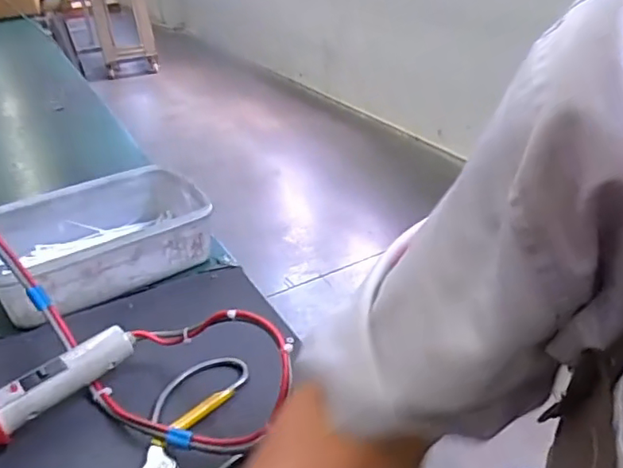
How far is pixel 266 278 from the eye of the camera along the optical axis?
1.866m

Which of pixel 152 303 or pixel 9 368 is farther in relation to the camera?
pixel 152 303

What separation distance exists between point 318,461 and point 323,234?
1.851 m

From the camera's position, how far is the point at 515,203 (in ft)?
0.603

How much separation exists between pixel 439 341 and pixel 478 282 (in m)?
0.032

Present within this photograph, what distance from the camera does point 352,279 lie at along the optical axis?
1.828m

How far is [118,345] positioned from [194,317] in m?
0.109

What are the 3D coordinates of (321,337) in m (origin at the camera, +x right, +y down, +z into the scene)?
(0.005, 0.053, 0.287)

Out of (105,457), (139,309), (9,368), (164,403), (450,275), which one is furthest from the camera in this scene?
(139,309)

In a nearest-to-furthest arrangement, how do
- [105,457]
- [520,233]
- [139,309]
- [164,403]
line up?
[520,233] < [105,457] < [164,403] < [139,309]

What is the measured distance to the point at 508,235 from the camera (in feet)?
0.629

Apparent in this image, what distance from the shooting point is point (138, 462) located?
394 millimetres

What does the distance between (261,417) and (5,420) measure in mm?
182

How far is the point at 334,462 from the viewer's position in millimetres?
270

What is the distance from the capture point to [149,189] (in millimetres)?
692

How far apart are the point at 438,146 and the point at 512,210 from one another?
2662 millimetres

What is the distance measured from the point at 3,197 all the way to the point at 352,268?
3.742ft

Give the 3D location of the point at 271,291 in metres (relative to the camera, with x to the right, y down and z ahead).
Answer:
(-0.132, 0.190, 1.841)

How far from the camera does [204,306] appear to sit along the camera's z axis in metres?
0.563

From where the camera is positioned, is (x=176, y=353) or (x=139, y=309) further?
(x=139, y=309)

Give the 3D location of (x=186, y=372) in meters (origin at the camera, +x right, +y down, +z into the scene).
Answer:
(-0.104, 0.116, 0.469)

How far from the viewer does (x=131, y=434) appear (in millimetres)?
415
